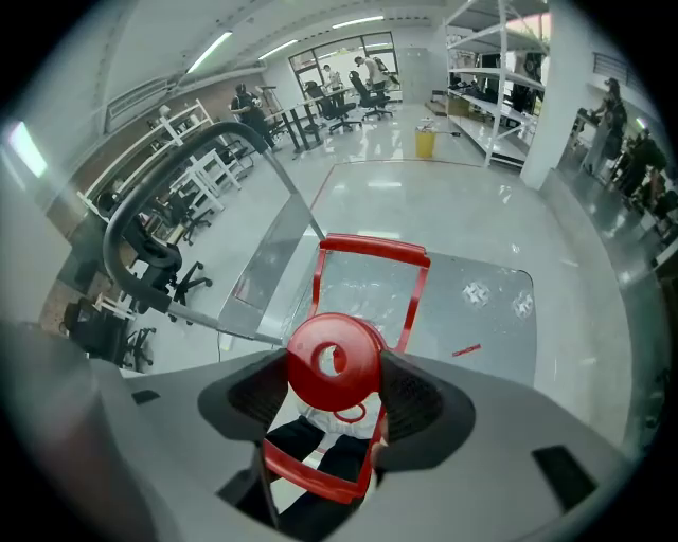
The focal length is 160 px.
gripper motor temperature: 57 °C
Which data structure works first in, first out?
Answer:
a queue
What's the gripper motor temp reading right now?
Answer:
The gripper motor is reading 57 °C.
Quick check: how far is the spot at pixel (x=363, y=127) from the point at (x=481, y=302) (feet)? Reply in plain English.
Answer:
Around 10.7 ft.
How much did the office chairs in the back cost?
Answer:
I can't tell what the chairs cost from a photo.
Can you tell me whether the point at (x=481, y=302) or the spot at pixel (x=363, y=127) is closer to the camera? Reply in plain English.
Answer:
I'd say the point at (x=481, y=302).
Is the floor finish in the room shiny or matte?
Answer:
shiny, reflective
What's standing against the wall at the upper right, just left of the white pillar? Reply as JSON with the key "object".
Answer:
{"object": "white shelving rack"}
